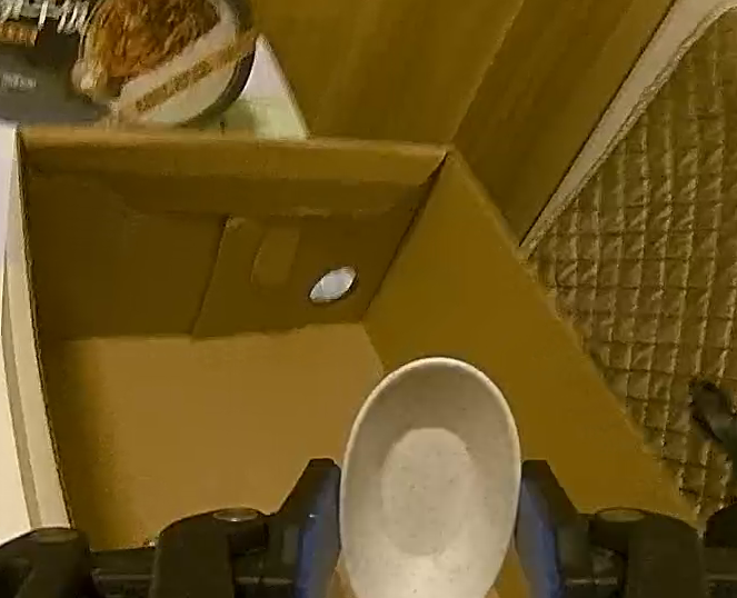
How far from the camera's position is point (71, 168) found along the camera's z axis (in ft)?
1.057

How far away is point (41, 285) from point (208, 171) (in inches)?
3.81

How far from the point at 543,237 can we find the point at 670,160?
0.187 metres

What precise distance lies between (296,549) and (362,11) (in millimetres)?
680

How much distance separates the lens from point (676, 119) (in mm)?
788

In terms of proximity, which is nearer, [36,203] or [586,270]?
[36,203]

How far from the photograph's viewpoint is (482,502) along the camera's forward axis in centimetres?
14.9

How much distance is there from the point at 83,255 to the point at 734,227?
1.988ft

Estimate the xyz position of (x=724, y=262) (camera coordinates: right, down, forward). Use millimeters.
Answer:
(339, -34, 743)

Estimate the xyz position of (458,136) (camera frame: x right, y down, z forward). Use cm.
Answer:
(9.8, -18.0, 90.2)

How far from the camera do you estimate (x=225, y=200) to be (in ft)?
1.209

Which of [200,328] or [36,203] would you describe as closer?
[36,203]

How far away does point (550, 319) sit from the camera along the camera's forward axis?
347 mm

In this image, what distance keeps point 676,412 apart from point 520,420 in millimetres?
470

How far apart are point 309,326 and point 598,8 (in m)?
0.558

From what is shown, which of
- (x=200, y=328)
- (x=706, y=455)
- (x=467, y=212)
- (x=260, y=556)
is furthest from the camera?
(x=706, y=455)

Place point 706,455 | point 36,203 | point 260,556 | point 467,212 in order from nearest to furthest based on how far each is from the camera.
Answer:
point 260,556
point 36,203
point 467,212
point 706,455

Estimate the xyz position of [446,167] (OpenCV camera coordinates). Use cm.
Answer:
(3.8, -6.5, 40.6)

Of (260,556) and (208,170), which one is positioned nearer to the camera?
(260,556)

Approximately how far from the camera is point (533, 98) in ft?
2.942

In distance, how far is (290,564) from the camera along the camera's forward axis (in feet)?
0.350

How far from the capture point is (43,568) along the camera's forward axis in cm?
8.8

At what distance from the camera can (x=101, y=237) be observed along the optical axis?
0.357 meters
